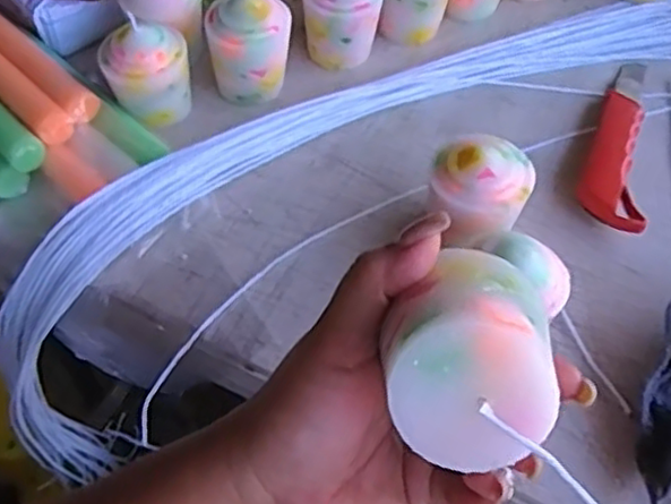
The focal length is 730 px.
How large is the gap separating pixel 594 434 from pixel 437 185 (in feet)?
0.510

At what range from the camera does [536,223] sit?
18.43 inches

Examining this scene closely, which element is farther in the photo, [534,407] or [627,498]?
[627,498]

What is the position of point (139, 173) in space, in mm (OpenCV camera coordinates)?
(-120, -48, 441)

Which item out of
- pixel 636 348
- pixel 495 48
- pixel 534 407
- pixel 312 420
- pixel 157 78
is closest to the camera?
pixel 534 407

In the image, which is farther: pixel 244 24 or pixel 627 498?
pixel 244 24

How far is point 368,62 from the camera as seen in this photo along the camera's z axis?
0.552 m

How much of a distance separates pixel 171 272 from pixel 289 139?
0.389 feet

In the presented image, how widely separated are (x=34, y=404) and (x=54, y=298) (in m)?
0.098

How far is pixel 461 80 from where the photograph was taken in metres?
0.542

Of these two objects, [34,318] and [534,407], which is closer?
[534,407]

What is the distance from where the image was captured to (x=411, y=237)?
0.243 metres

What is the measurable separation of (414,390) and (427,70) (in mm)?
369

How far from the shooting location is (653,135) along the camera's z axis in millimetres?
512

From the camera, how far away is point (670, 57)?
56.2 cm

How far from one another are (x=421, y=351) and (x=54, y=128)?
33.3cm

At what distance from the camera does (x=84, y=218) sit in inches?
17.00

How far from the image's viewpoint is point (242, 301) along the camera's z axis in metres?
0.431

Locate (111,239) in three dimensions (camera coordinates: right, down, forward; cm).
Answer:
(-13.4, -0.7, 43.2)

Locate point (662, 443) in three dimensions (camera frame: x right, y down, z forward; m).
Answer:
(0.162, 0.095, 0.374)

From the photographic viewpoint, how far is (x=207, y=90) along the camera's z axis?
523mm

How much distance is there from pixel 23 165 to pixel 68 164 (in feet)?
0.090

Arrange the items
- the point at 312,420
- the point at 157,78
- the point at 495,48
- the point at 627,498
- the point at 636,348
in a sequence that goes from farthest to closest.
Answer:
1. the point at 495,48
2. the point at 157,78
3. the point at 636,348
4. the point at 627,498
5. the point at 312,420
